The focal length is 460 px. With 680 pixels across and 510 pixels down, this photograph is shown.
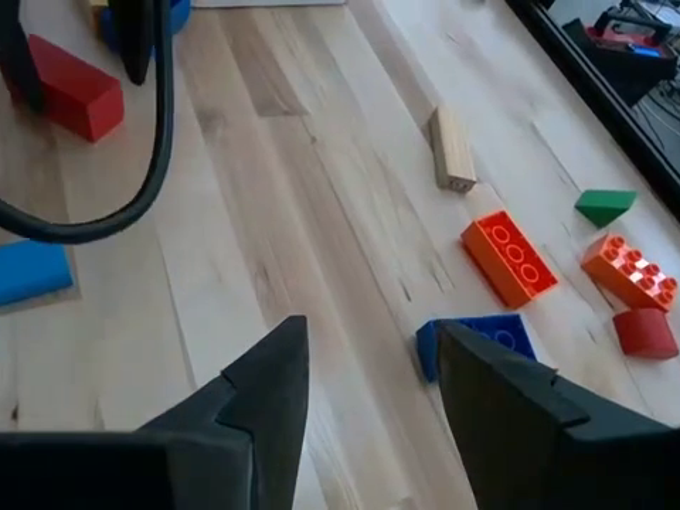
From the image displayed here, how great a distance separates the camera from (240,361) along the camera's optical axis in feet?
0.262

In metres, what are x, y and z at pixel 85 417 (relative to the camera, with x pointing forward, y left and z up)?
(0.205, 0.116, -0.074)

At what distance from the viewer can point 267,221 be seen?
0.946 feet

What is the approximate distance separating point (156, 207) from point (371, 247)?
136mm

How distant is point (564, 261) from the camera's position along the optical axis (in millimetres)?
353

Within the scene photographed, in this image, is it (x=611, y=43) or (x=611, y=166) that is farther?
(x=611, y=43)

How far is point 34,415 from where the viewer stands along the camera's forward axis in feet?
0.654

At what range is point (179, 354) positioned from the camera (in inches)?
9.11

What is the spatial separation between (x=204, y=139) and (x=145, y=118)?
41 mm

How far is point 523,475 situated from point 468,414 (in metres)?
0.019

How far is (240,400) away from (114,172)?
0.821 feet

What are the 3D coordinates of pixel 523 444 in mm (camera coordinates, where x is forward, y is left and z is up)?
(65, -26, -27)

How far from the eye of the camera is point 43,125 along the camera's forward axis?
0.274 metres

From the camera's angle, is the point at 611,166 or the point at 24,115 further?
the point at 611,166

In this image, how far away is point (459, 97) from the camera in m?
0.420

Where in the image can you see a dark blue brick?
[506,335]

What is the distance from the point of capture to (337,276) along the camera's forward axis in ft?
0.931

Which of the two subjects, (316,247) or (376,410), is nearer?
(376,410)
